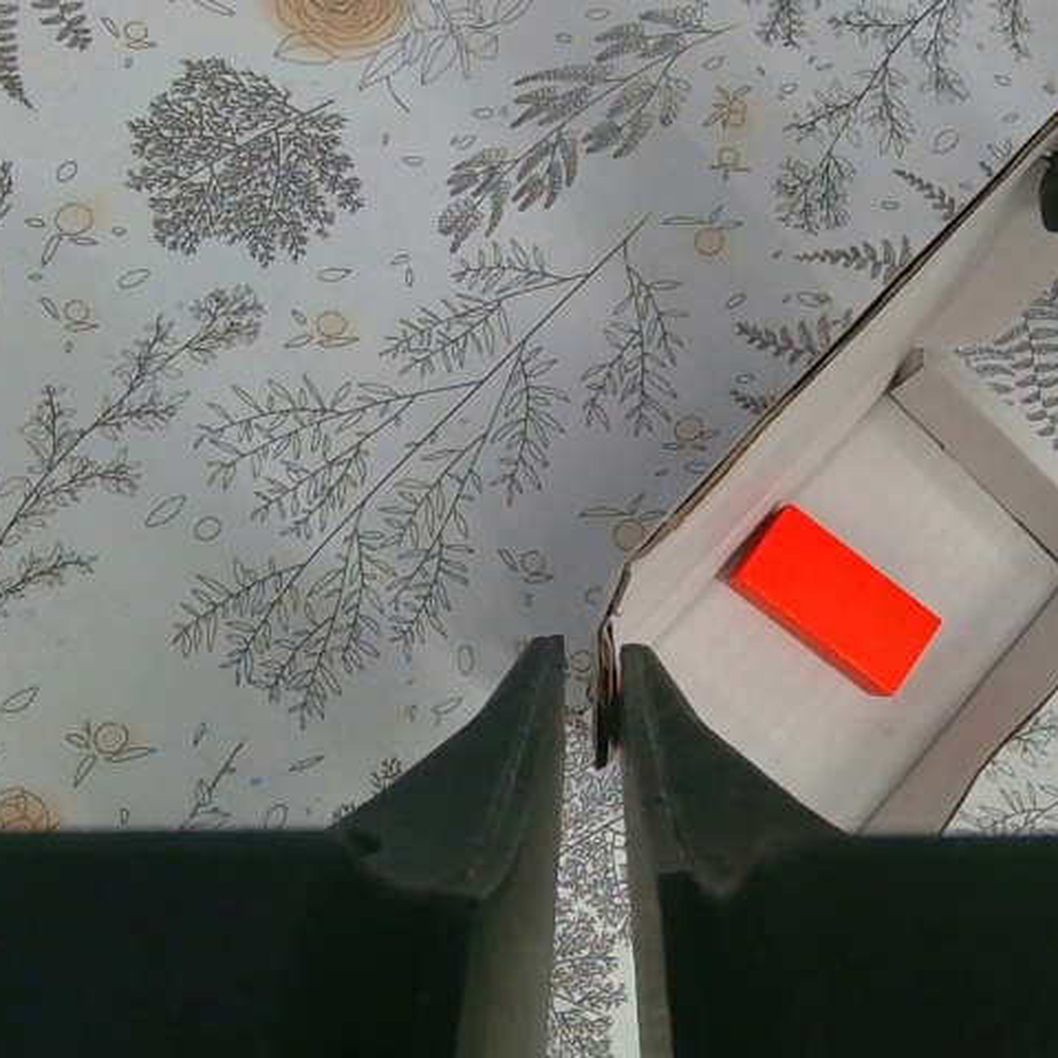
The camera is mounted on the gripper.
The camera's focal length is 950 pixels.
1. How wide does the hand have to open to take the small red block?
2.6 cm
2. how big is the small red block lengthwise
5.1 cm
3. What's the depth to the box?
26.6 cm
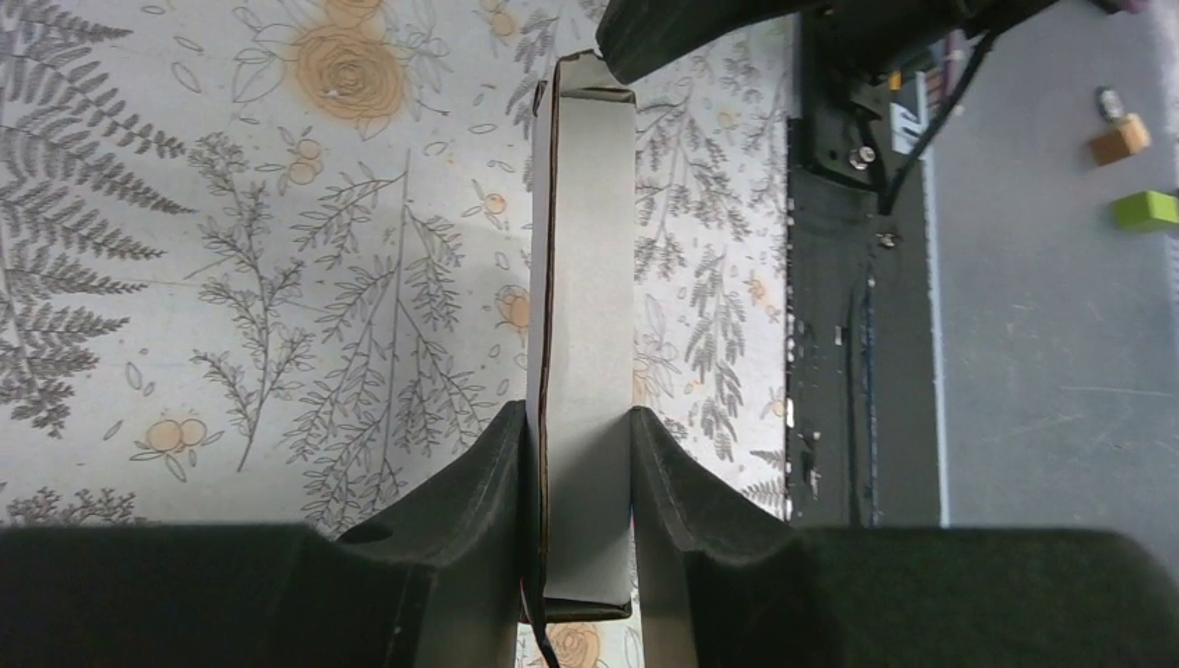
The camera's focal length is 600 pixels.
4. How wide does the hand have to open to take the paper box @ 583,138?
2.4 cm
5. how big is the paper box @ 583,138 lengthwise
13.0 cm
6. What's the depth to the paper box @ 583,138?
14.1 cm
